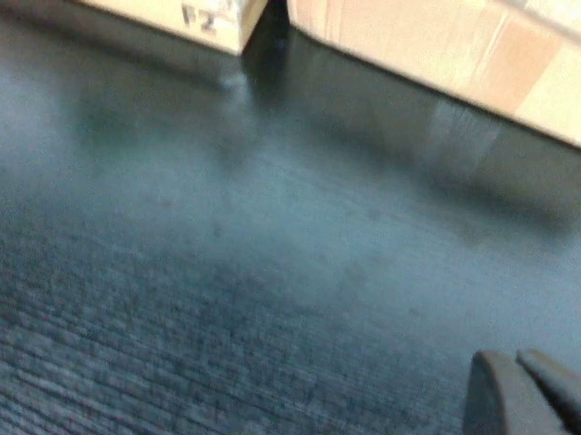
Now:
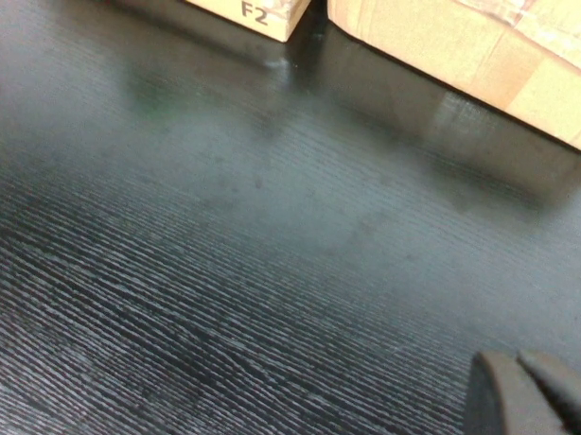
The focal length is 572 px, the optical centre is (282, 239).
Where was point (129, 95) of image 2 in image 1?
[51, 132]
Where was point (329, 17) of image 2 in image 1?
[291, 18]
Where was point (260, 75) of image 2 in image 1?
[214, 96]
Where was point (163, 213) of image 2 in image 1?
[99, 277]
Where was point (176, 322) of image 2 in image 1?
[121, 420]
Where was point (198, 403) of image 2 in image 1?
out of view
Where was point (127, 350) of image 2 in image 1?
out of view
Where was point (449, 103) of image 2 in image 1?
[444, 113]
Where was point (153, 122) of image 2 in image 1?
[83, 163]
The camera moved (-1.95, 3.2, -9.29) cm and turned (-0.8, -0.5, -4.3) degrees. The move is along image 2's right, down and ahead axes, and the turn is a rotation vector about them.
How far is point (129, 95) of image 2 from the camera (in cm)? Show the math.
Match in image 1: (51, 132)
Lens distortion: small
With the camera's turn undone = (51, 132) rotated by (0.8, 0.5, 4.3) degrees = (65, 107)
Disparity in x = 65 - 129 = -64 px
Pixels from centre = 65 - 282 = -217 px
Depth = (focal length × move right - pixels from centre × move ahead) / disparity = (572 × (-1.95) - (-217) × (-9.29)) / (-64) = (-1115.4 - 2015.93) / (-64) = -3131.33 / (-64) = 48.9 cm
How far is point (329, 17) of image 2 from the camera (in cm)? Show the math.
Match in image 1: (291, 18)
Lens distortion: small
With the camera's turn undone = (291, 18) rotated by (0.8, 0.5, 4.3) degrees = (313, 10)
Disparity in x = 313 - 329 = -16 px
Pixels from centre = 313 - 282 = 31 px
Depth = (focal length × move right - pixels from centre × move ahead) / disparity = (572 × (-1.95) - 31 × (-9.29)) / (-16) = (-1115.4 - (-287.99)) / (-16) = -827.41 / (-16) = 51.7 cm
